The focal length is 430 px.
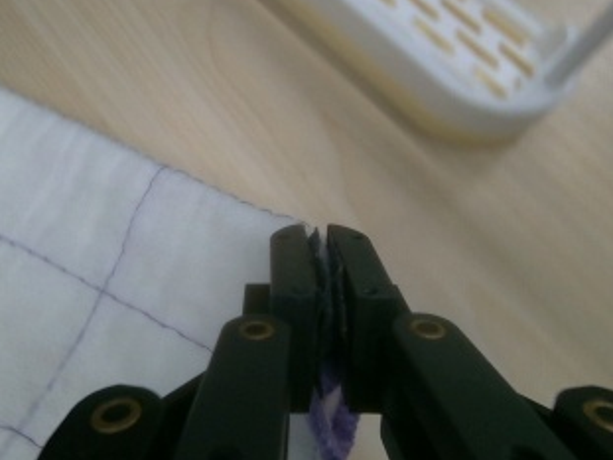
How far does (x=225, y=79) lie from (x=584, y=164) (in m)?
0.147

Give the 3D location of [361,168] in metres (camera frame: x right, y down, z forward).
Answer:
(0.021, -0.023, 0.164)

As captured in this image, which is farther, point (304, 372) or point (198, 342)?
point (198, 342)

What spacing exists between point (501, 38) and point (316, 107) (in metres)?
0.081

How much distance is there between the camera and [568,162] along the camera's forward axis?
0.581ft

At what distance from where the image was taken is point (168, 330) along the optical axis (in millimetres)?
135

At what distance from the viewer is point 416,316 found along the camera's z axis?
3.03 inches

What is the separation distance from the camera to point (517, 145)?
177mm

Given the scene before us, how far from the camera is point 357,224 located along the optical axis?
0.513 ft

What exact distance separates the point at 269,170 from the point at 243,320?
92 millimetres

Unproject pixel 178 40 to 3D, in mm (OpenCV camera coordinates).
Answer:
(-53, -78, 173)

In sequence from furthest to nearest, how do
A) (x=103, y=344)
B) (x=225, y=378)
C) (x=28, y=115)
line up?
(x=28, y=115)
(x=103, y=344)
(x=225, y=378)

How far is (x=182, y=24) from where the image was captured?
176 millimetres

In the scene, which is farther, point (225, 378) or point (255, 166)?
point (255, 166)

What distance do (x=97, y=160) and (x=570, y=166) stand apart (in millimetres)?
182

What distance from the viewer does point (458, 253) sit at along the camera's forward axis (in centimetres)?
15.8

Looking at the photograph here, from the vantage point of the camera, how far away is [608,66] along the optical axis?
197 mm

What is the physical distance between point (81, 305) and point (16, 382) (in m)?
0.029

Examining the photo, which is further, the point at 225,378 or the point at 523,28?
the point at 523,28

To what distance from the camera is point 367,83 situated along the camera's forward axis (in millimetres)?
177

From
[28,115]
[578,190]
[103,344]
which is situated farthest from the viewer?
[578,190]

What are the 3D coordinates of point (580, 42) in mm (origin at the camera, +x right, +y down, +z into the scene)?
(86, -59, 142)

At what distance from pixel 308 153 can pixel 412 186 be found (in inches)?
1.62
